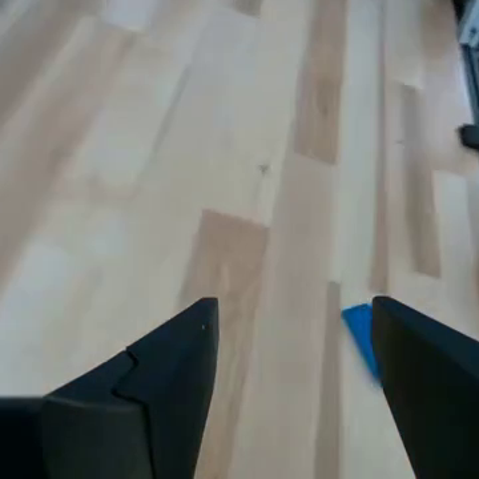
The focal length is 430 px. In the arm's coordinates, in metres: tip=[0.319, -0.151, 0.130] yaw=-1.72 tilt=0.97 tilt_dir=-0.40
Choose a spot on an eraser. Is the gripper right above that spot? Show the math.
Eraser: pixel (361, 338)
Going straight down, the gripper lands at: (187, 419)
Offset right in the image: about 0.103 m
Offset up in the image: about 0.052 m
Image right, in the arm's axes = (cos(yaw), sin(yaw)) = (cos(-1.72), sin(-1.72)) = (-0.149, -0.989)
Image up, in the arm's axes = (-sin(yaw), cos(yaw)) = (0.989, -0.149)
Move = offset right * image right + offset up * image up = 0.103 * (-0.149, -0.989) + 0.052 * (0.989, -0.149) = (0.036, -0.110) m
Goal = tip + move = (0.319, -0.151) + (0.036, -0.110) = (0.355, -0.261) m
Distance to move = sqrt(0.036^2 + (-0.110)^2) = 0.116 m
Lined up (within 0.02 m)? 0.116 >= 0.02, so no
